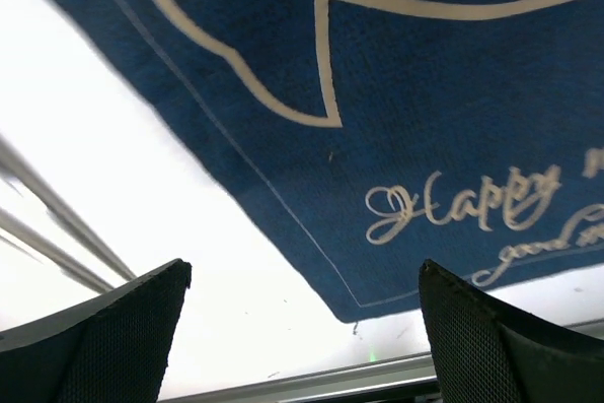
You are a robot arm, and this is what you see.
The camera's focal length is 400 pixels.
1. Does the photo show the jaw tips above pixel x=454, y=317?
Yes
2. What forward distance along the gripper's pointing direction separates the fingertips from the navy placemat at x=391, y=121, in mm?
About 44 mm
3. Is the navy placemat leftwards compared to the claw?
No
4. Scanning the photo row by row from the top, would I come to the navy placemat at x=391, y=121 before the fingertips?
Yes
